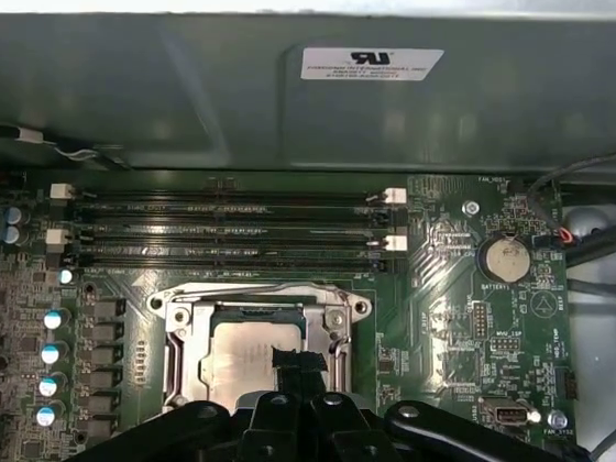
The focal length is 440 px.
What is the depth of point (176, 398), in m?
0.193
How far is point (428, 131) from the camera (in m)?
0.149
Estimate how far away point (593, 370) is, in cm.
21.0
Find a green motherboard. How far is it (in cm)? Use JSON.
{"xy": [438, 297], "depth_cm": 20.2}
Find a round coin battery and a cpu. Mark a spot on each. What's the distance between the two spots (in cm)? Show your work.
Round coin battery: at (502, 259), depth ≈ 19.8 cm
Cpu: at (240, 358), depth ≈ 19.2 cm
Difference across the image ≈ 12.7 cm
Depth difference = 19.8 − 19.2 = 0.6 cm
Straight-line distance = √(difference across the image² + depth difference²) = √(12.7² + 0.6²) = 12.7 cm
